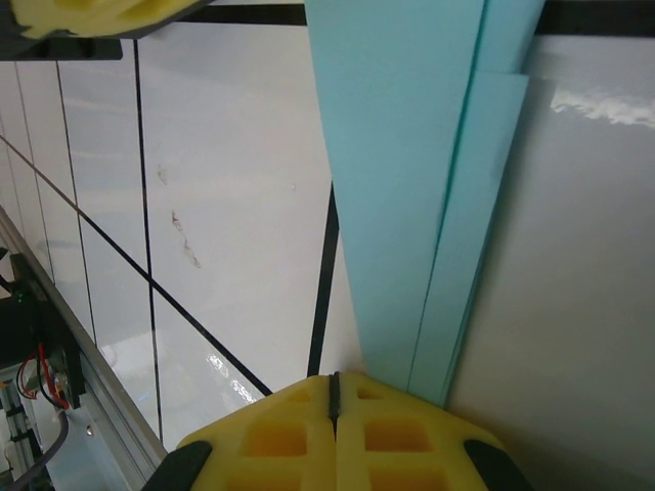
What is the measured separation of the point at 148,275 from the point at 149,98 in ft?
0.242

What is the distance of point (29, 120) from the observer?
0.274 metres

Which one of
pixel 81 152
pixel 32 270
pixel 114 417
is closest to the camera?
pixel 81 152

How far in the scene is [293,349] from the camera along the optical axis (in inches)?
4.23

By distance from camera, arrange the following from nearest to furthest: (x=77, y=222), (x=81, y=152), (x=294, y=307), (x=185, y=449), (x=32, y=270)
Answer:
(x=185, y=449), (x=294, y=307), (x=81, y=152), (x=77, y=222), (x=32, y=270)

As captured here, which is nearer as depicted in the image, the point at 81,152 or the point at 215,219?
the point at 215,219

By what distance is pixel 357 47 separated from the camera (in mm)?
73

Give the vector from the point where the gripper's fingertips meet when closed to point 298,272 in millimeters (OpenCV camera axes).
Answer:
(-9, -29, 6)

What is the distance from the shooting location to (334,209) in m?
0.086

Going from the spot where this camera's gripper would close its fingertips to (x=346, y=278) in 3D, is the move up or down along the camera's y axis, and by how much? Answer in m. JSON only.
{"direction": "up", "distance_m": 0.028}

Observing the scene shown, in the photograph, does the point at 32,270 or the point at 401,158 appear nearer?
the point at 401,158

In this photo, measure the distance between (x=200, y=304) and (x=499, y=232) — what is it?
0.359 ft

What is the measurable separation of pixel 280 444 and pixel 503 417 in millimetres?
39

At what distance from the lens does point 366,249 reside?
0.271ft

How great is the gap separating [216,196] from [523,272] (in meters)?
0.087

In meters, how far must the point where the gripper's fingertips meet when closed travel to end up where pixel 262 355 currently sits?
0.034

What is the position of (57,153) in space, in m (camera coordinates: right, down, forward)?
(-0.161, -0.058, 0.240)

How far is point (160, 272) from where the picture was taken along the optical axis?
162mm

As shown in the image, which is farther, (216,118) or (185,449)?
(216,118)

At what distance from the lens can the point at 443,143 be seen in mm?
66

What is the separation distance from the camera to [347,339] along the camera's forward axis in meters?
0.091

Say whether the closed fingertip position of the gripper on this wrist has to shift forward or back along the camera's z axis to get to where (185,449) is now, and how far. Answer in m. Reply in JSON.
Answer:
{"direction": "back", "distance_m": 0.032}

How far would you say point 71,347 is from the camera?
31.9 centimetres

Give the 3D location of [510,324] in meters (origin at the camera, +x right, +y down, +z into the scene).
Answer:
(0.029, 0.012, 0.064)

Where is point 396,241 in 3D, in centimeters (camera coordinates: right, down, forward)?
(1.3, -0.2, 7.7)

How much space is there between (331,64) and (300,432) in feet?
0.224
